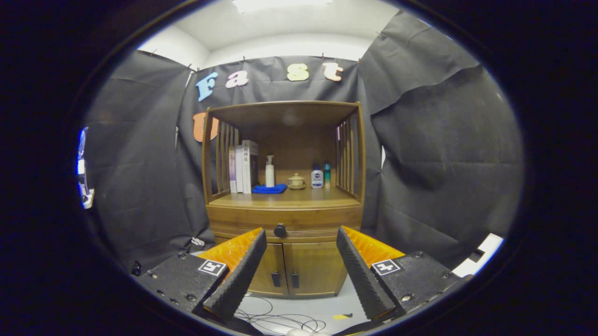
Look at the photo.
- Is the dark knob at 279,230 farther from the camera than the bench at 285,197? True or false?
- False.
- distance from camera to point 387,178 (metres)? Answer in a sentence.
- The z-distance from the camera to point 387,178 is 0.967 m.
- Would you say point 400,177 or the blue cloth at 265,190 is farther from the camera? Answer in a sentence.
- Of the pair point 400,177 and the blue cloth at 265,190, the one farther out is point 400,177.
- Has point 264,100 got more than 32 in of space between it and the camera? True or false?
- True.
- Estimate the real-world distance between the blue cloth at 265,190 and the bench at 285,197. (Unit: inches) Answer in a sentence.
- The vector from the blue cloth at 265,190 to the bench at 285,197 has a length of 5.0 in.
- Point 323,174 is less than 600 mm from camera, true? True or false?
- False.
